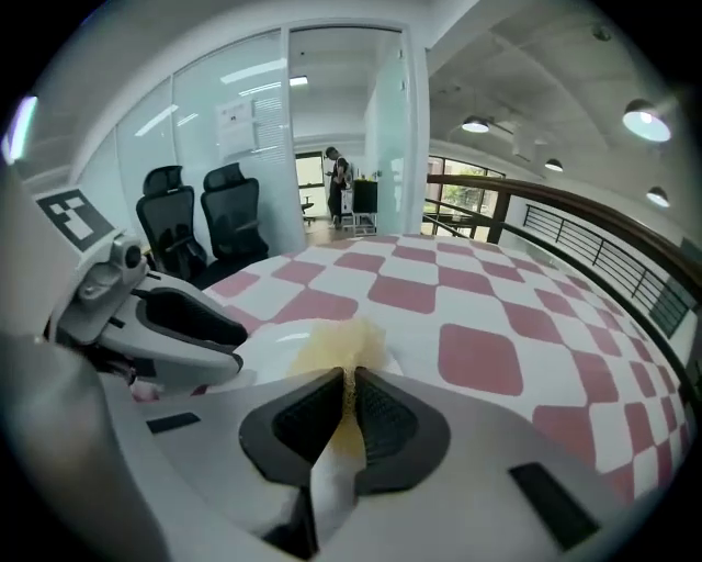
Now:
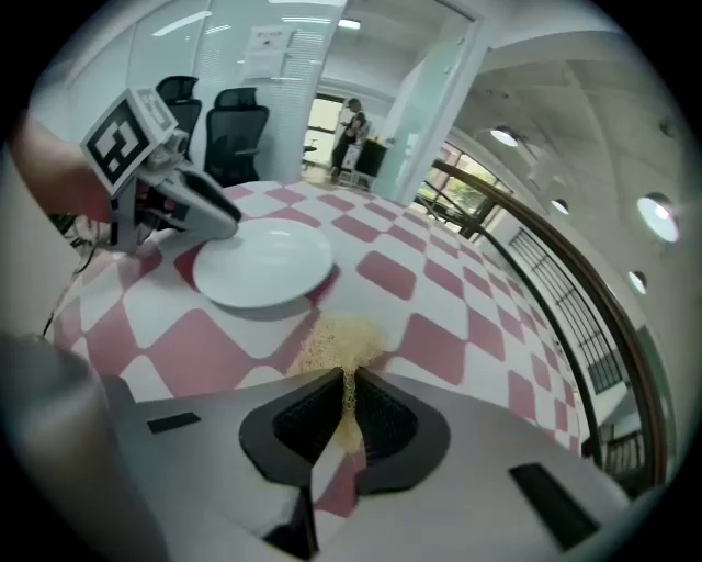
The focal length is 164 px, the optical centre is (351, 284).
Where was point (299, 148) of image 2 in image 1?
[298, 208]
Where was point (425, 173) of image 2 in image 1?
[423, 193]
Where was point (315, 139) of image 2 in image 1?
[309, 196]
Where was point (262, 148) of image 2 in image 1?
[263, 218]
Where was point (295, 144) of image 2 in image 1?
[292, 205]
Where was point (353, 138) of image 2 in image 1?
[342, 184]
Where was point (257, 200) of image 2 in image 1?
[264, 289]
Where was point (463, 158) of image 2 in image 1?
[447, 163]
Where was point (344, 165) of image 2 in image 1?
[343, 210]
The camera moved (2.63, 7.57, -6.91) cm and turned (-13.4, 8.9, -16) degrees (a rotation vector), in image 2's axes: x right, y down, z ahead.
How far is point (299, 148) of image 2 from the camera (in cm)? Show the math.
Same point in image 1: (298, 208)
Lens distortion: too large to triangulate
Depth by eye ≈ 105.1 cm
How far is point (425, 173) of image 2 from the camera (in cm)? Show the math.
Same point in image 1: (423, 193)
Lens distortion: too large to triangulate
Depth by eye ≈ 115.6 cm
